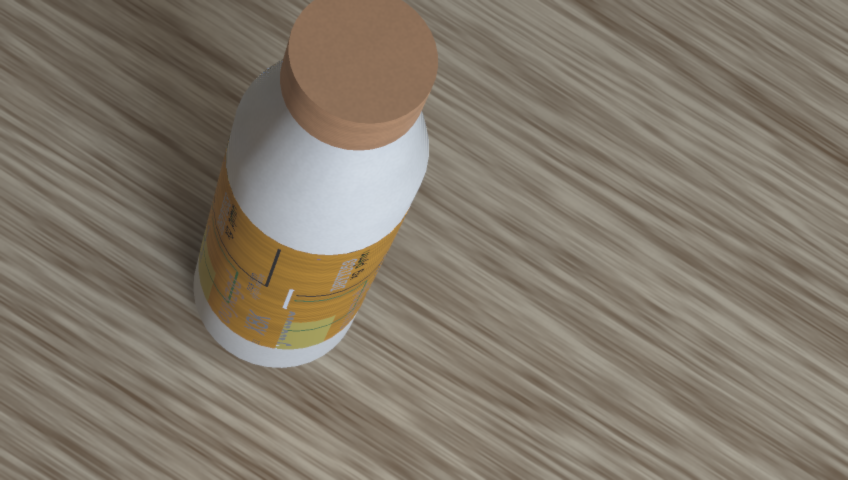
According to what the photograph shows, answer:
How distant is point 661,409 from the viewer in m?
0.526

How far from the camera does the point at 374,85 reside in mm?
392

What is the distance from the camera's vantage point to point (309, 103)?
1.280 ft

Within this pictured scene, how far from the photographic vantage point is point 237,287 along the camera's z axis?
18.52 inches

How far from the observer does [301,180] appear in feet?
1.356

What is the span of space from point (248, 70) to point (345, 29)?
147 mm

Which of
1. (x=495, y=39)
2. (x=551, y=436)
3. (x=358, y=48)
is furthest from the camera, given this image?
(x=495, y=39)

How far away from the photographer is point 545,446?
1.693ft

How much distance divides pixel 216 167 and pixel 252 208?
99 mm

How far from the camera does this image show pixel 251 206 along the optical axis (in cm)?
43.0

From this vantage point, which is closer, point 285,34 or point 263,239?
point 263,239

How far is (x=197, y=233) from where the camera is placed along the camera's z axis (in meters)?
0.519

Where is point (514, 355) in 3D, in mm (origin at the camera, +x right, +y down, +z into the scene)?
(24, 30, 524)

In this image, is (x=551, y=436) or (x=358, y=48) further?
(x=551, y=436)

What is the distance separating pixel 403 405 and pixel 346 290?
5.9cm

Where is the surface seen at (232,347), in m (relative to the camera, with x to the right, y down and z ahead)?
(-0.048, 0.027, 0.505)

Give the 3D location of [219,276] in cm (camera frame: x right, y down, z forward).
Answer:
(-4.9, 0.9, 47.6)

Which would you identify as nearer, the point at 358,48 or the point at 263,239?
the point at 358,48

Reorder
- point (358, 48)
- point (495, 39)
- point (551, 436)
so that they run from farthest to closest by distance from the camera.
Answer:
point (495, 39) → point (551, 436) → point (358, 48)

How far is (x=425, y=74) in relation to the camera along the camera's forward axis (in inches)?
15.57

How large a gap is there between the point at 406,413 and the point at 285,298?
2.53 inches

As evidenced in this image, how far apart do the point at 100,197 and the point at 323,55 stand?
142mm

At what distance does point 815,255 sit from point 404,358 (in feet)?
0.398
